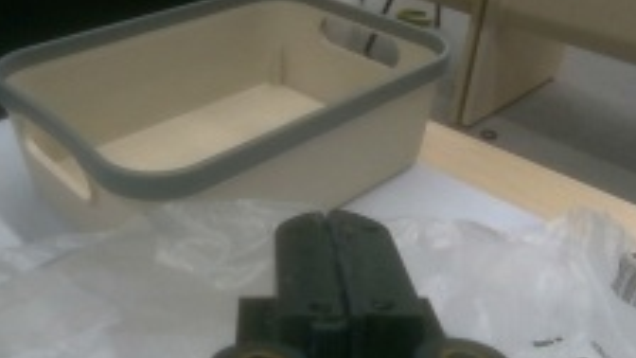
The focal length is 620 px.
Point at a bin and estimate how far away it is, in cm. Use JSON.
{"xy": [268, 160], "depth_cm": 33.7}
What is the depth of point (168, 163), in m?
0.46
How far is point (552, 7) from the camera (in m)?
1.54
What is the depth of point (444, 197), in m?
0.43
